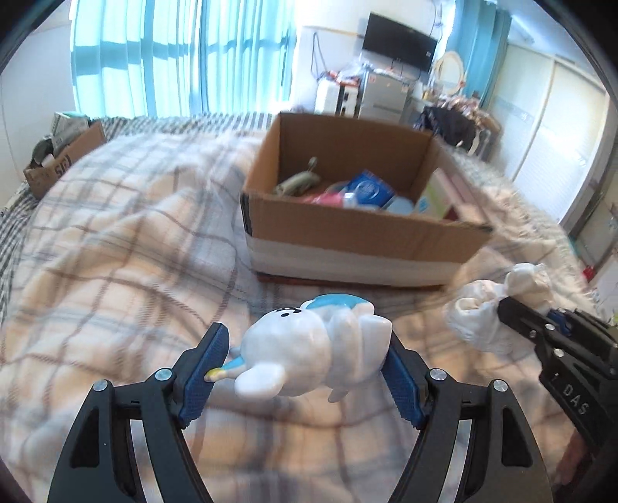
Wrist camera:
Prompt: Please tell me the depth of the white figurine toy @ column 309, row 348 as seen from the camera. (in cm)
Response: 8.3

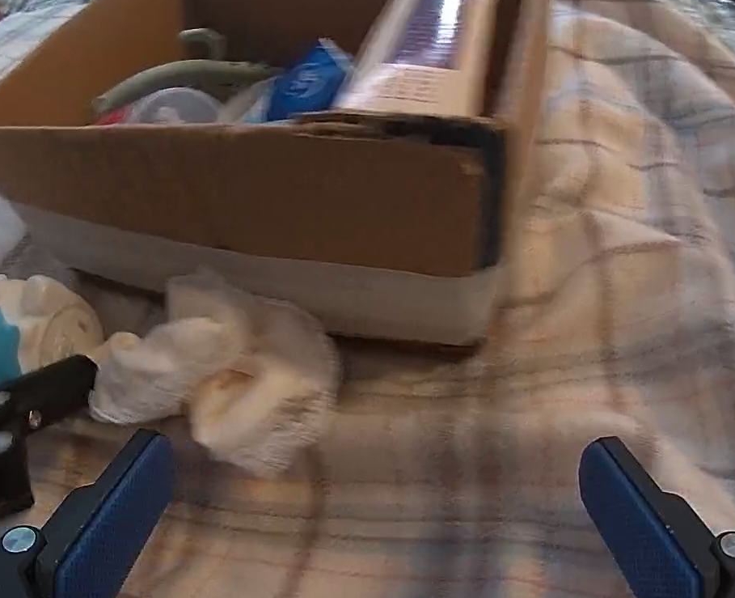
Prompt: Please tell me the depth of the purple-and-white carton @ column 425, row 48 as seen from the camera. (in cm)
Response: 11.8

